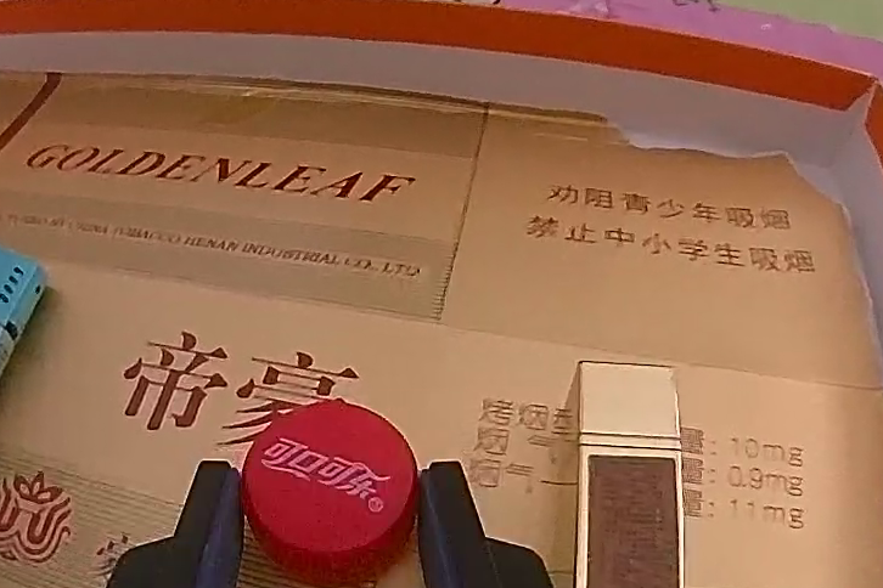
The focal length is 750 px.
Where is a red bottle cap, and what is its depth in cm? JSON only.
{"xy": [330, 488], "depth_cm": 11.9}
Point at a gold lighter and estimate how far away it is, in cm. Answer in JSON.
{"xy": [628, 488], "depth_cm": 11.1}
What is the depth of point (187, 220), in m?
0.19
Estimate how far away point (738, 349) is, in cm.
14.6
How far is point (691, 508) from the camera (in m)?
0.12
